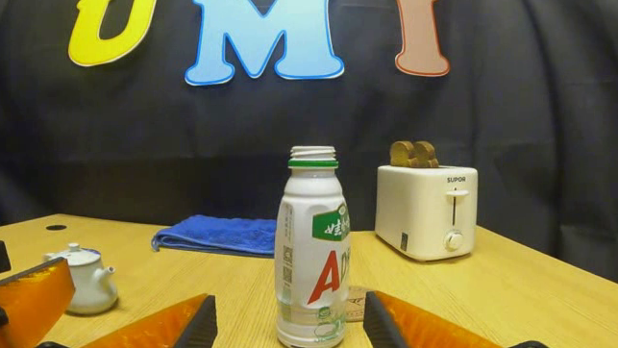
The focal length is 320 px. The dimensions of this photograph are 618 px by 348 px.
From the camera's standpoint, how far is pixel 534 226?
2.063ft

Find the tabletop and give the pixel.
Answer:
[537,293]

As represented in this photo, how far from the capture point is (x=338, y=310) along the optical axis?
0.722ft

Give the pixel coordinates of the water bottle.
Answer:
[313,256]

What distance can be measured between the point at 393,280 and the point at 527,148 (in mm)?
542

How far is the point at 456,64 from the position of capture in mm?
636

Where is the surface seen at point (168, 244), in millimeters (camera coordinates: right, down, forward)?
(-244, 143, 484)

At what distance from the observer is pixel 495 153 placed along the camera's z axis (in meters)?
0.64

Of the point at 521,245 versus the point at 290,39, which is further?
the point at 290,39

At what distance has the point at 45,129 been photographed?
1.857 ft

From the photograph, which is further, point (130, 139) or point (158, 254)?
point (130, 139)

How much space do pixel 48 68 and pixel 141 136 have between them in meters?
0.40

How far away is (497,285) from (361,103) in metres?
0.47

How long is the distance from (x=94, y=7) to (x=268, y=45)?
54.1cm

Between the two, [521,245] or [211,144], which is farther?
[211,144]

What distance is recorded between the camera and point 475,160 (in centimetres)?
65.9

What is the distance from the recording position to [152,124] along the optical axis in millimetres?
612

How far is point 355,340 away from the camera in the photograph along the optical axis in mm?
239

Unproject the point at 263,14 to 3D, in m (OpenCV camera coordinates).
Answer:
(-0.096, -0.404, 0.596)
